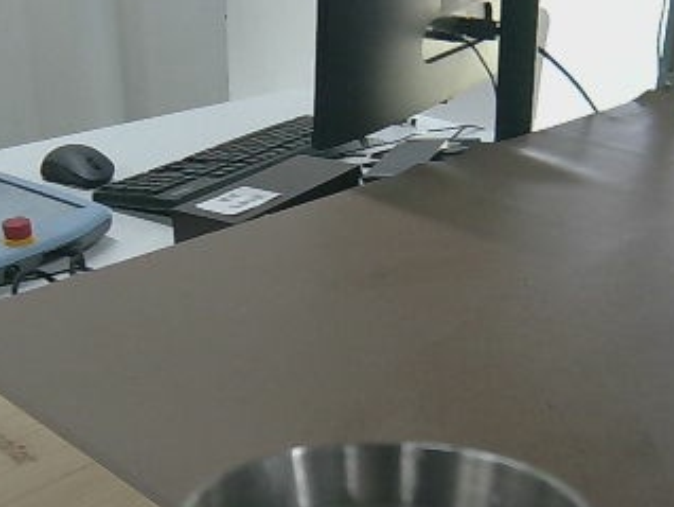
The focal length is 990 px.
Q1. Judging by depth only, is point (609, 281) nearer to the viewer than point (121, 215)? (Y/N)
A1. Y

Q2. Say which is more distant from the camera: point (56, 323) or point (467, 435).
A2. point (56, 323)

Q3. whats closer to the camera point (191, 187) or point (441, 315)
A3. point (441, 315)

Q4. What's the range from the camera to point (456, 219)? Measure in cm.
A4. 82.6

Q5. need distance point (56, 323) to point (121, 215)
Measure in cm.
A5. 49.9

